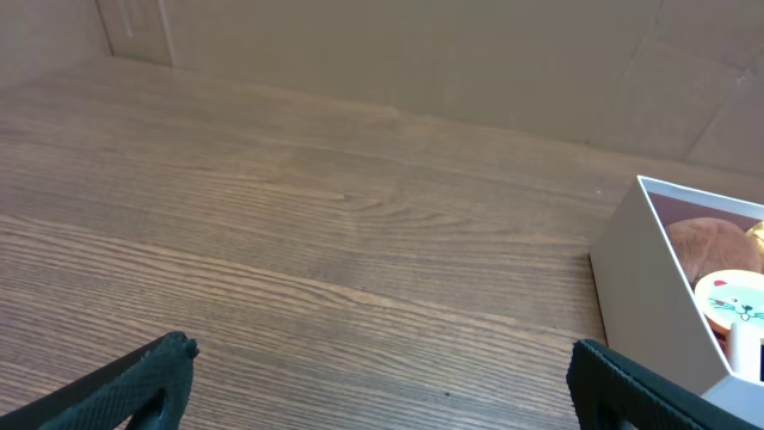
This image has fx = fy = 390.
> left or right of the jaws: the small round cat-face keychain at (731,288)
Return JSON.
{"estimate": "right"}
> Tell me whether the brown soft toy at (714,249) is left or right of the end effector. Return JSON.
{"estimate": "right"}
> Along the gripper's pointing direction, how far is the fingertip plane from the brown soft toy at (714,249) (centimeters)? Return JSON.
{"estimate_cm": 16.2}
